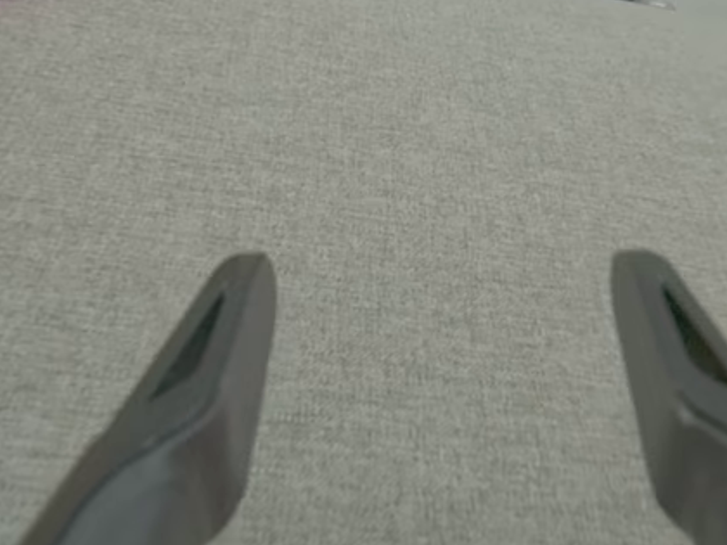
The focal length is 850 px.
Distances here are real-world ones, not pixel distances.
1. I'd like to know the distance between the spot at (521,303) and the spot at (648,294).
~10.3 centimeters
2. Compute the depth of the spot at (180,514) in camera coordinates.
~8.0 centimeters
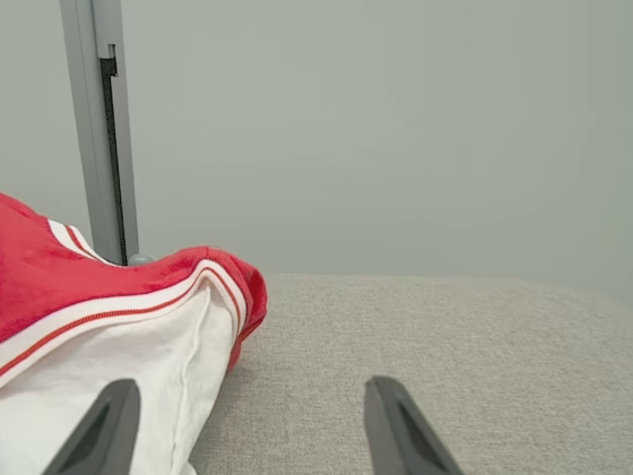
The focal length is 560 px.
3. I'd like to know the distance between the spot at (329,347) and the spot at (605,45).
~59.5 centimeters
4. Compute the depth of the spot at (232,460) in camera coordinates.
~23.7 centimeters
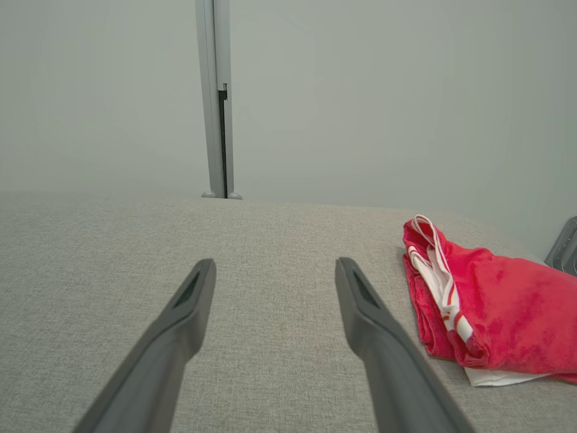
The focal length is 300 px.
5. I'd like to know the distance between the spot at (230,305) and the spot at (104,187).
~70.8 centimeters
6. Compute the depth of the spot at (230,305) in camera coordinates.
~24.2 centimeters
